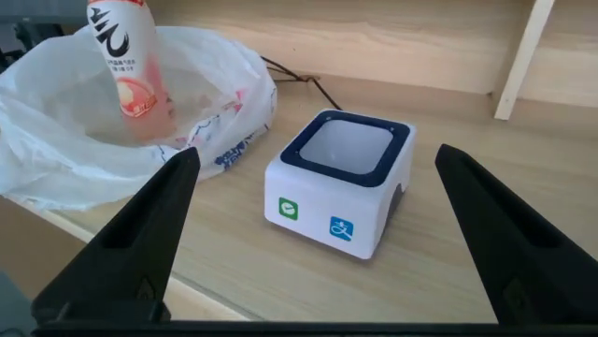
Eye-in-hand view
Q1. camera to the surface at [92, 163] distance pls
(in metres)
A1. 0.302m

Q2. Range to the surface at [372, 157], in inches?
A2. 9.8in

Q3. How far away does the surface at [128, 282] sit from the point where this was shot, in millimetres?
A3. 68mm

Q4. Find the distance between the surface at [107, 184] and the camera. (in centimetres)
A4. 28.9cm

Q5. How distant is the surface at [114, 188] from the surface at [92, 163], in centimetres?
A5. 4.4cm

